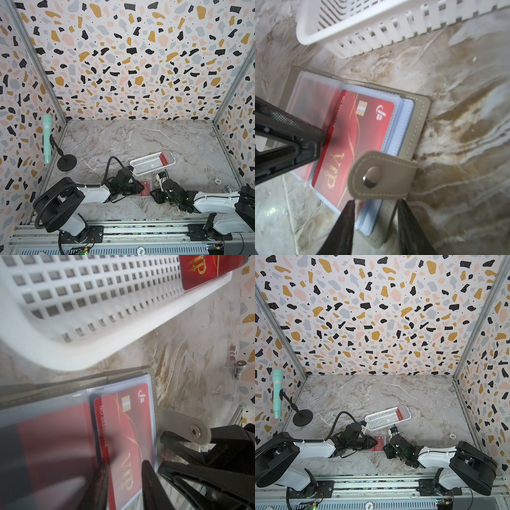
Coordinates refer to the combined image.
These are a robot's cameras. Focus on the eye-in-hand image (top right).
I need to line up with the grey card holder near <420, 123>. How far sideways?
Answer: 0.030 m right, roughly.
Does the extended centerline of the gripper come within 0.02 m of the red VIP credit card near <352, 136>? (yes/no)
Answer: no
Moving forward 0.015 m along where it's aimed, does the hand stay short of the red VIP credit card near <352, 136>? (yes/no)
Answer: yes
